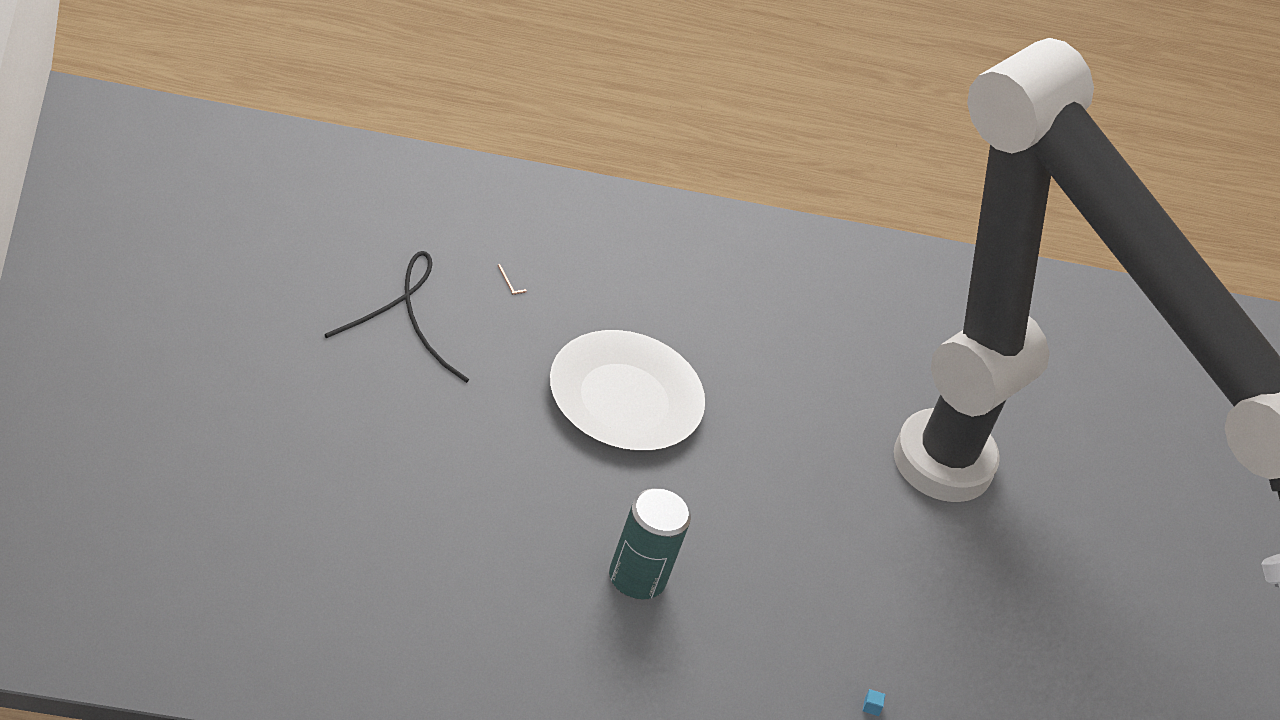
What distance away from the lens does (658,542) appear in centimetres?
333.5

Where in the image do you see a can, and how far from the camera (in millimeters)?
[649, 543], 3339 millimeters

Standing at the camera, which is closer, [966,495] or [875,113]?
[966,495]

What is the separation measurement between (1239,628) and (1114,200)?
0.606m

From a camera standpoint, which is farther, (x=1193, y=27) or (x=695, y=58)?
(x=1193, y=27)

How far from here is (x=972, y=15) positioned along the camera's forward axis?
18.230ft

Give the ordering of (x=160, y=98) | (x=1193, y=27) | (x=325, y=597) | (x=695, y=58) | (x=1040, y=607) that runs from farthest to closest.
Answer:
(x=1193, y=27), (x=695, y=58), (x=160, y=98), (x=1040, y=607), (x=325, y=597)

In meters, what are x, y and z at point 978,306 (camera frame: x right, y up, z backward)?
(0.379, 0.060, -3.451)

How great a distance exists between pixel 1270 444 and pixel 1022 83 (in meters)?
0.471

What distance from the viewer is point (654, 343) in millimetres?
3658

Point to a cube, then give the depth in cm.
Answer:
(873,702), 336.7 cm

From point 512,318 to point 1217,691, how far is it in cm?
92.7

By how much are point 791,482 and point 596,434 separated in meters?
0.237

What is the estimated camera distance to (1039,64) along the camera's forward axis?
10.742 ft

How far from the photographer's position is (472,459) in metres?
3.495

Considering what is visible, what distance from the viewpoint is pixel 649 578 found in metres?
3.381

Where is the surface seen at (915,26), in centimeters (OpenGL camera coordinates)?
(49.2, 59.5, -549.8)

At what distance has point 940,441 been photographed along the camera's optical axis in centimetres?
359.1

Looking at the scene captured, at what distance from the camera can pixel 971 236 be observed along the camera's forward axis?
16.924ft
